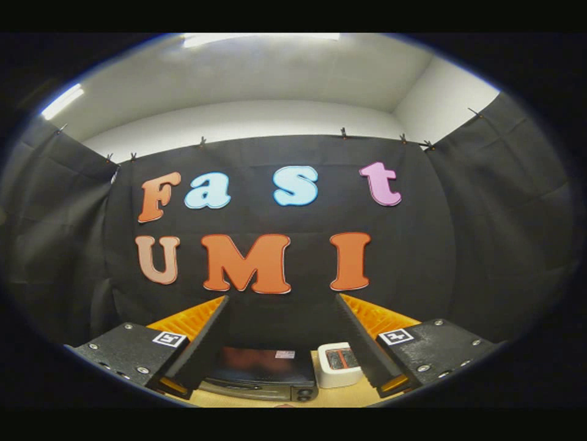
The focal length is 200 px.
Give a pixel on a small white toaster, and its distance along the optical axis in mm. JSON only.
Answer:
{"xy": [339, 365], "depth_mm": 408}

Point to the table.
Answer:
(336, 397)

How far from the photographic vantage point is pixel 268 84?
1629 mm

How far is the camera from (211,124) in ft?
5.208

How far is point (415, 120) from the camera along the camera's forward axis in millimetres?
1654

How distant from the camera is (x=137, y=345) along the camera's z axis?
0.179 ft

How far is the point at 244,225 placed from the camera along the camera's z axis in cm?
84.9

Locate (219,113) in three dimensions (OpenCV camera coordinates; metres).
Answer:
(-0.726, -1.262, 1.657)

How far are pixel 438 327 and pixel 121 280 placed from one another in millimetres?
1284

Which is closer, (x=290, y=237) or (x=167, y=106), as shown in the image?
(x=290, y=237)

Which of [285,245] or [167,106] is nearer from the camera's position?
[285,245]

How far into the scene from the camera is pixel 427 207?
0.908 m

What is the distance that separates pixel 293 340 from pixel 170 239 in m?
0.771

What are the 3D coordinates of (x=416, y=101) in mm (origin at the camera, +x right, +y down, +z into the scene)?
(1403, -1558, 1529)

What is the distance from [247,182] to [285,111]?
52.22 inches

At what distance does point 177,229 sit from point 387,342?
0.981 meters

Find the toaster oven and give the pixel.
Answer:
(262, 373)

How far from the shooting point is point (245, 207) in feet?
2.871

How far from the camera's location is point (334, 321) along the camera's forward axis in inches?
28.70

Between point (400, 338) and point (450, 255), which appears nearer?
point (400, 338)
